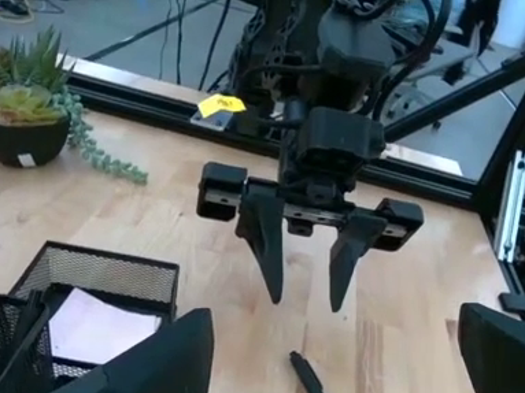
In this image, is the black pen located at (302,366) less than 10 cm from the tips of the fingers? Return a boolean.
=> False
